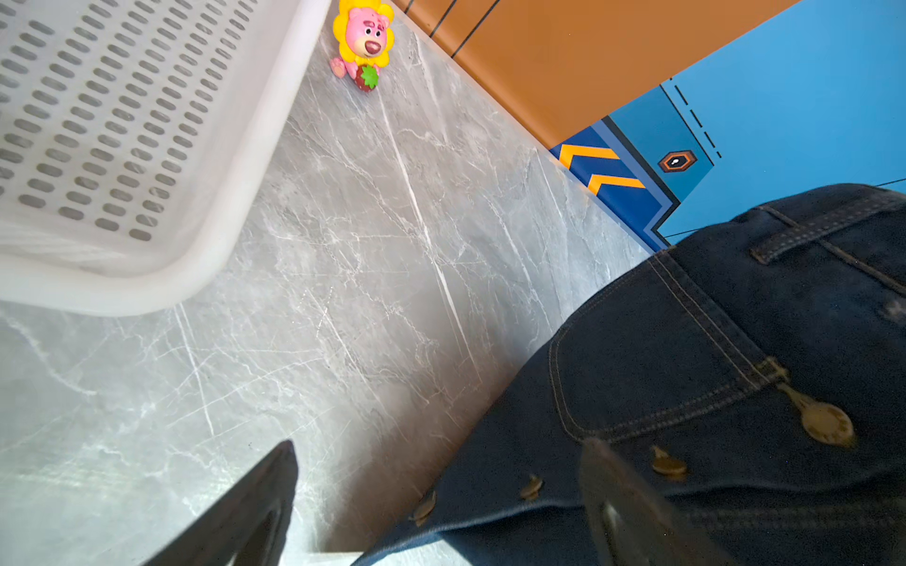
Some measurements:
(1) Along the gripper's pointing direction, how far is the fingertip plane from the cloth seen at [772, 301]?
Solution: That'd be 0.079 meters.
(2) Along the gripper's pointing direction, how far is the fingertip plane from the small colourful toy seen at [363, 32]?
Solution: That'd be 0.264 meters.
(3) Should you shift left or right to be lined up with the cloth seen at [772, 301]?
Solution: My answer: right.
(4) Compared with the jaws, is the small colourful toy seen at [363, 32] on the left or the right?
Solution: Going by the photo, left.
